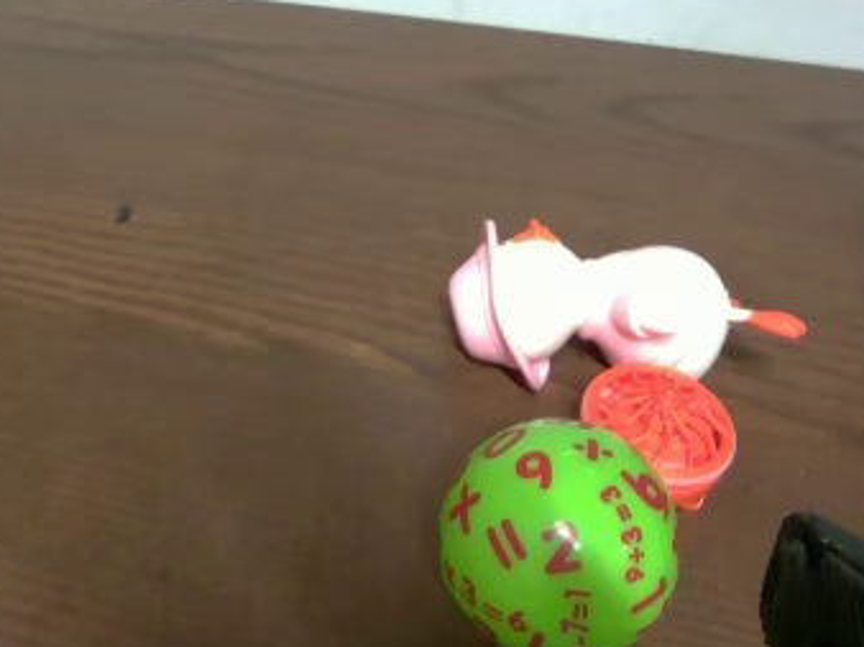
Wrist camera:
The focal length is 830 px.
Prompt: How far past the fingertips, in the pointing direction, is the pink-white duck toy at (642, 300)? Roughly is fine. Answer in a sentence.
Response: The forward distance from the fingertips along the tool axis to the pink-white duck toy at (642, 300) is 19 centimetres.

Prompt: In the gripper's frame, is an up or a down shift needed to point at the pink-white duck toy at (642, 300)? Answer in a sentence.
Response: For pointing at the pink-white duck toy at (642, 300), the required vertical shift in gripper coordinates is down.

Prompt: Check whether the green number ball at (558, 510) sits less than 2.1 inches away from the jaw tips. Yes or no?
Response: No

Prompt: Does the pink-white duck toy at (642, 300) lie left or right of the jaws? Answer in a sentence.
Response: In this image, the pink-white duck toy at (642, 300) sits on the gripper's right.

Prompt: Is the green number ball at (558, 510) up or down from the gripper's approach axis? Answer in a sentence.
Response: To aim directly at the green number ball at (558, 510), the end effector must shift, in its own frame, down.

